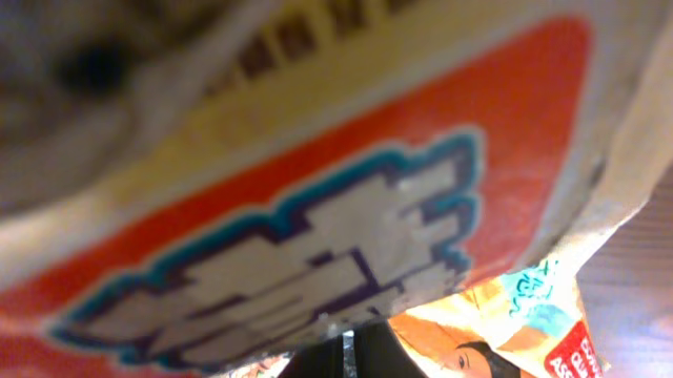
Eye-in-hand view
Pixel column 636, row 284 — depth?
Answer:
5.9 inches.
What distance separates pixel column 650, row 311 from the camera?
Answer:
6.8 inches.
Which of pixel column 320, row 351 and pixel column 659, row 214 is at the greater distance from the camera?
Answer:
Pixel column 659, row 214.
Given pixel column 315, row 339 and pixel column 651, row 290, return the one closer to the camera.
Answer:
Pixel column 315, row 339.
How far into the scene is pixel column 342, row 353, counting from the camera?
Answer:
2.3 inches.
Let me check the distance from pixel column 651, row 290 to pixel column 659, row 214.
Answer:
2.6 inches.
